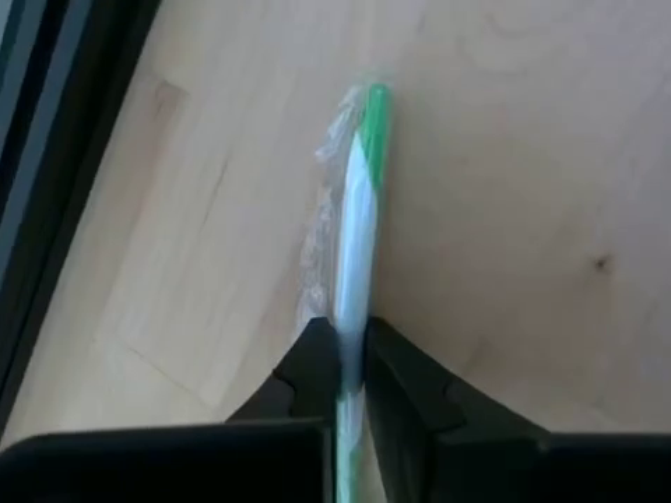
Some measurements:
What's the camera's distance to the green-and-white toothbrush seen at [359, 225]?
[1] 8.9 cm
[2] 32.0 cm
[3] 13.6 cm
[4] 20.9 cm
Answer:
1
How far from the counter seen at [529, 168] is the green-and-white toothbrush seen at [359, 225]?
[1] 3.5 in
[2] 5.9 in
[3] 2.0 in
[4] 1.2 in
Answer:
4
